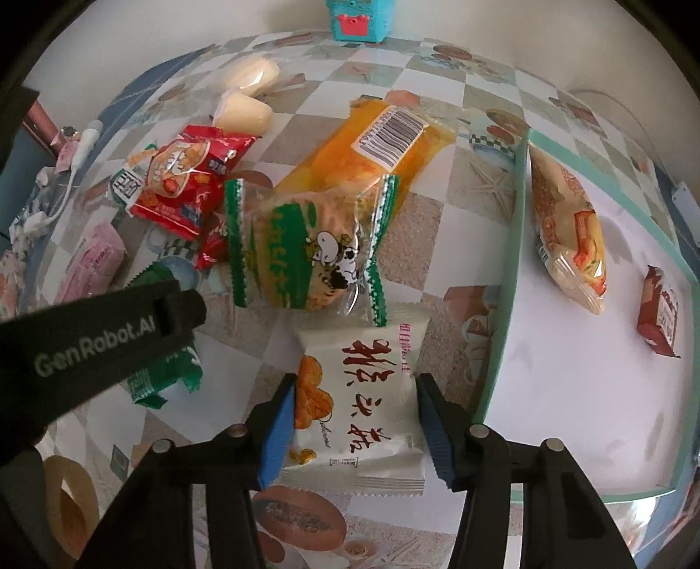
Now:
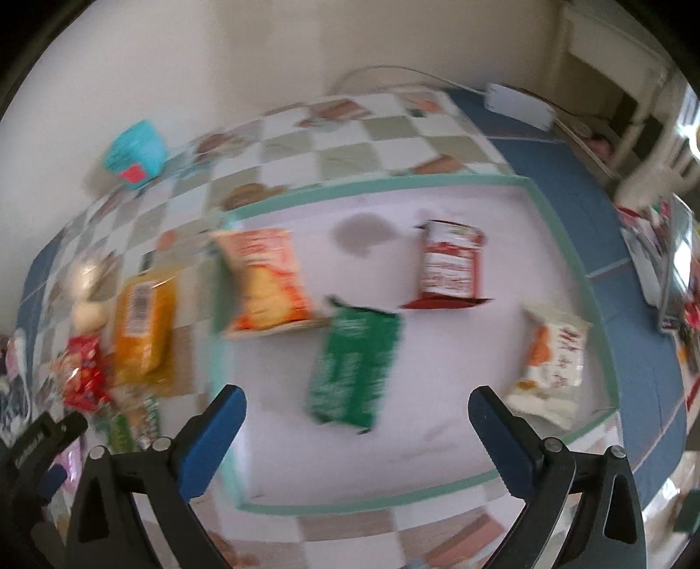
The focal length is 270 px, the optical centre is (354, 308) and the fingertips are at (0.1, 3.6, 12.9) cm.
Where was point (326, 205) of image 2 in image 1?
[600, 195]
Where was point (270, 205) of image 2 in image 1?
[566, 154]
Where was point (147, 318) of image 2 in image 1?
[400, 151]
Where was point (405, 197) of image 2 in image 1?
[638, 233]
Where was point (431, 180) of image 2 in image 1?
[657, 233]
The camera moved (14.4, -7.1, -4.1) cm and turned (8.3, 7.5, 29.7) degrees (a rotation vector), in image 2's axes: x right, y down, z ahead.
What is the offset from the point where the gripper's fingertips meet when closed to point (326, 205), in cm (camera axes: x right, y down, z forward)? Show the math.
Same point in image 1: (600, 195)
Lens distortion: too large to triangulate
Depth by eye ≈ 22.5 cm
Right of the camera ≈ -2.5 cm
Down from the camera ≈ -9.1 cm
From the fingertips = (right, down, depth) − fingertips = (-2.5, -9.1, 22.5) − (0.1, 3.6, 12.9) = (-2.6, -12.7, 9.6) cm
Would closing now pinch that exact spot? no
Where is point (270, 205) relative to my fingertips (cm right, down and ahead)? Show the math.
Same point in image 1: (566, 154)
Lens distortion: too large to triangulate
Depth by eye ≈ 21.3 cm
Right of the camera ≈ -7.3 cm
Down from the camera ≈ -8.9 cm
From the fingertips = (right, down, depth) − fingertips = (-7.3, -8.9, 21.3) − (0.1, 3.6, 12.9) = (-7.4, -12.5, 8.4) cm
Would closing now pinch that exact spot? no
